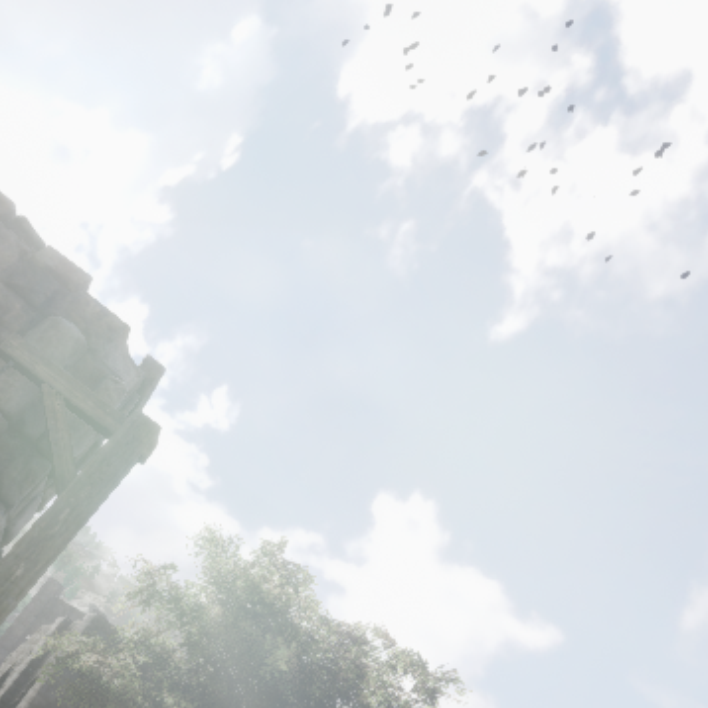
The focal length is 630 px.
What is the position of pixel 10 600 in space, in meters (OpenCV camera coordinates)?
(-2.42, 1.71, 4.35)

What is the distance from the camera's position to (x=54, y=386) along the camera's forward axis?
518 cm

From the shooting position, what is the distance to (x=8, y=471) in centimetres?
647

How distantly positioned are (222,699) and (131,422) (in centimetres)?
1306

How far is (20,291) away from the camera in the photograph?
729cm

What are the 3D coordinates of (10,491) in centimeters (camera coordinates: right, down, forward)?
(-360, 141, 640)

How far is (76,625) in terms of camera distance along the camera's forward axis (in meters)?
23.6

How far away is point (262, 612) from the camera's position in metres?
14.2

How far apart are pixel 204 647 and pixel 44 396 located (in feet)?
38.0

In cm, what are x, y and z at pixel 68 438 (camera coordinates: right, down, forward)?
(-238, 68, 507)

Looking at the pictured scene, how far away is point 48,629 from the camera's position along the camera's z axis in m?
27.1

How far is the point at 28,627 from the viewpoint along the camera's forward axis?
1999 inches

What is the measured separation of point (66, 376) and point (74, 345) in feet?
6.66

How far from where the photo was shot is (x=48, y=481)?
24.5ft

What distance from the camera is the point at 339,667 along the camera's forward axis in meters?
15.8

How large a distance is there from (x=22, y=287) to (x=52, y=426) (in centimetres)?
308
